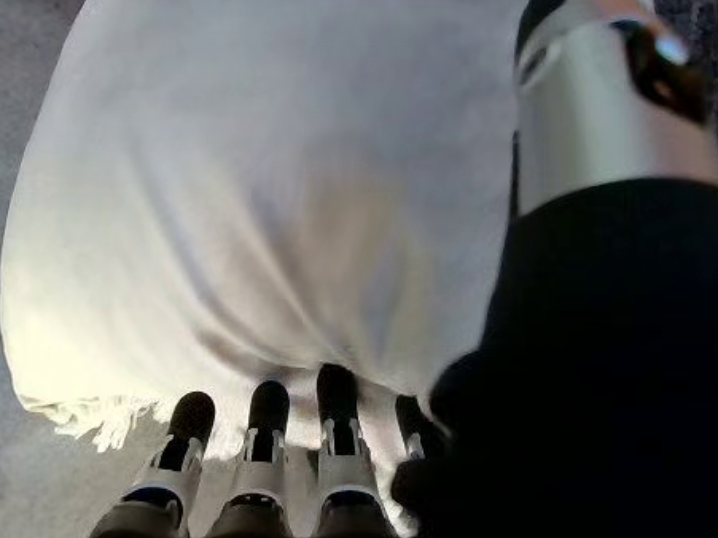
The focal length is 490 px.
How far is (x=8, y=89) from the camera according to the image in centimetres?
37.6

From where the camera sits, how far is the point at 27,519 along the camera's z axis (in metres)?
0.343

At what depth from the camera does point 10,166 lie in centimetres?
36.9

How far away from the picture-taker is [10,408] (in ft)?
1.137

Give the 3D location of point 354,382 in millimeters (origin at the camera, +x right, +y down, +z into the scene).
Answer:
(-1, 32, 137)

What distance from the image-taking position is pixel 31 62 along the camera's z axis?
38.9 centimetres

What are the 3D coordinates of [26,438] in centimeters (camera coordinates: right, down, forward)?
(-25.6, 13.1, 35.0)

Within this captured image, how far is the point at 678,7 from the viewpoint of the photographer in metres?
0.241

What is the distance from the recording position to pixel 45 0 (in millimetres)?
402

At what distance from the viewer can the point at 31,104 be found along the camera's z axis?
385 millimetres

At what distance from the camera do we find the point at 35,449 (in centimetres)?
35.2
